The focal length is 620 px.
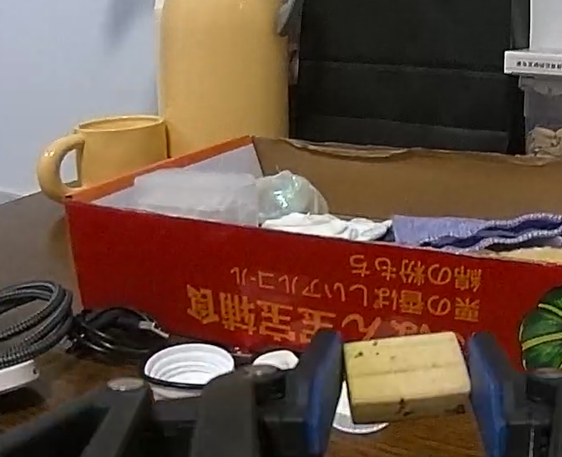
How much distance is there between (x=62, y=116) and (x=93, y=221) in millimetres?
866

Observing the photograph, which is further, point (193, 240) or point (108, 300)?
point (108, 300)

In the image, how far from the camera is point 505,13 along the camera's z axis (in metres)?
0.564

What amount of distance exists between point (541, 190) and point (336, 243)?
239 millimetres

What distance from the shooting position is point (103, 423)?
83 millimetres

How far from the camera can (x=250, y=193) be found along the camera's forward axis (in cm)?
32.1

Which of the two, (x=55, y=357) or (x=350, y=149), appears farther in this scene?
(x=350, y=149)

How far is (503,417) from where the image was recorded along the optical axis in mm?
94

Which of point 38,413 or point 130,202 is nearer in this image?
point 38,413

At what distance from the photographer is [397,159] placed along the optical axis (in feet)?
1.581

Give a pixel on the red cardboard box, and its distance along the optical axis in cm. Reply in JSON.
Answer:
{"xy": [321, 306], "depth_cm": 28.7}

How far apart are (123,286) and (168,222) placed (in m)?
0.058

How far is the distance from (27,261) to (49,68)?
0.770m

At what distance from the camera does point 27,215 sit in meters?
0.577

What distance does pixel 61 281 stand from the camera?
42.5 cm

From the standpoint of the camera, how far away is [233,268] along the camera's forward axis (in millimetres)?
303

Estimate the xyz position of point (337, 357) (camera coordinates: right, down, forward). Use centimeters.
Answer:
(1.1, 2.6, 12.5)

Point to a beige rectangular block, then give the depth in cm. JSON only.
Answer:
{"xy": [407, 377], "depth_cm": 12.8}

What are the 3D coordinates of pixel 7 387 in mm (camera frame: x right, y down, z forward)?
(-126, 71, 257)
